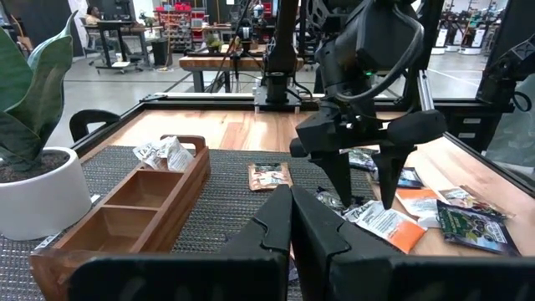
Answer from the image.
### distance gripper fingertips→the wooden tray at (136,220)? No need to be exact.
261 mm

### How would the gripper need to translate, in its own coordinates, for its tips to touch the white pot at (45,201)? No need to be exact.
263 mm to the left, then 98 mm down, then 168 mm forward

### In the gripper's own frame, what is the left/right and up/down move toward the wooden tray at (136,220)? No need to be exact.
162 mm to the left, then 121 mm down

